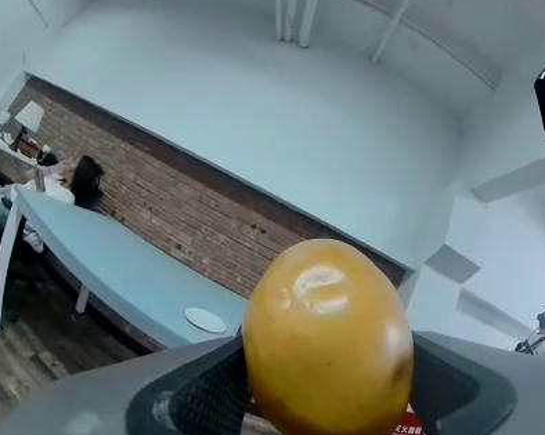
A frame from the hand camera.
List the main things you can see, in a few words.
Orange-yellow rounded object, gripper, table, white disc, lamp, brick wall, pipes
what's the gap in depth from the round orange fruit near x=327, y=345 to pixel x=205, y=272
roughly 4.3 feet
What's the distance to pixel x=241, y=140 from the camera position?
roughly 4.7 feet
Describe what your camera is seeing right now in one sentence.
A shiny orange-yellow, rounded object is held close to the camera in a gripper, with a tilted view of a room behind it that has a long table, a brick wall section and white upper walls.
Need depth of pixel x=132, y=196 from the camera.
roughly 4.9 feet
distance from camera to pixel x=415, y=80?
roughly 4.9 feet
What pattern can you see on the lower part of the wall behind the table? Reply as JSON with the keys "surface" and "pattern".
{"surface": "lower wall", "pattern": "brick"}
